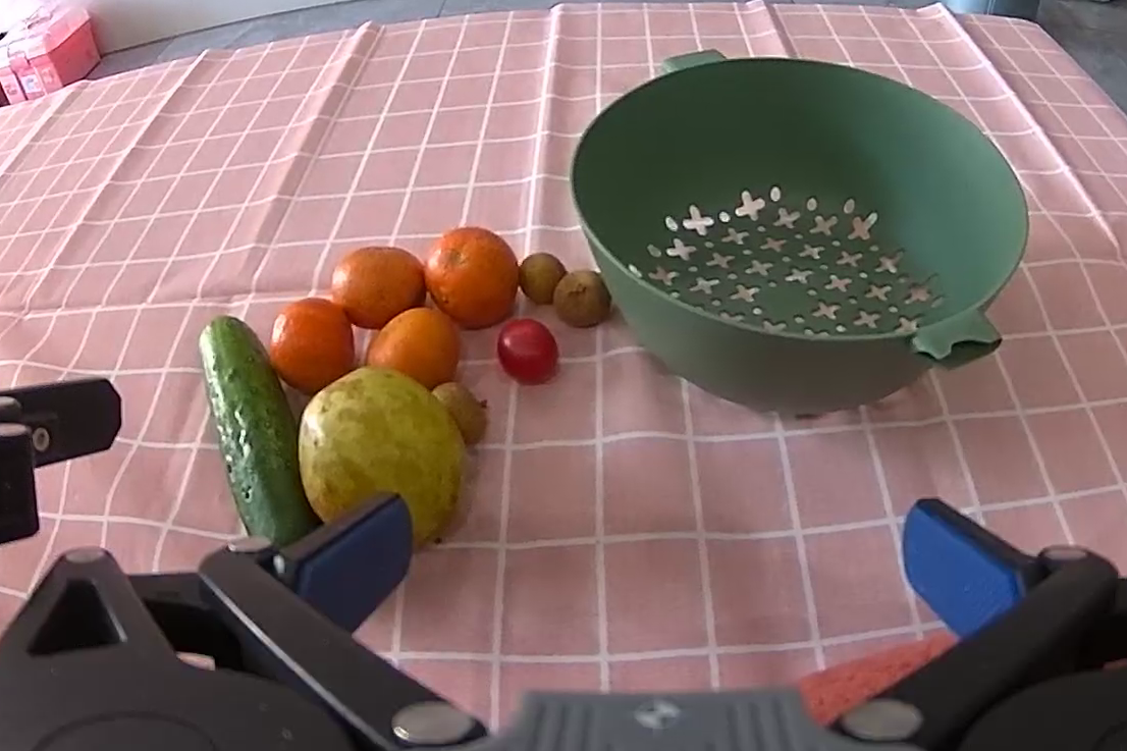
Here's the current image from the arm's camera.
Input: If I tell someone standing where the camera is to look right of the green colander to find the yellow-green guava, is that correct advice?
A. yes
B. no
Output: B
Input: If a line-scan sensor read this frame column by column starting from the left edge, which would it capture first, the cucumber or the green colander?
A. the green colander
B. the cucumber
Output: B
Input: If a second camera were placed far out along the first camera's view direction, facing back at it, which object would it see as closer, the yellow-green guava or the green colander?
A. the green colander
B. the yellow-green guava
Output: A
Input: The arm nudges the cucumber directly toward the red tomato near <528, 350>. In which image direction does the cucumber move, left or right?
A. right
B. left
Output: A
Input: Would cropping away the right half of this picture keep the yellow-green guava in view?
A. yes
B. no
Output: A
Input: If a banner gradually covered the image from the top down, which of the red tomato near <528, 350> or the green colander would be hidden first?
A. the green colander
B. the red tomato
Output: A
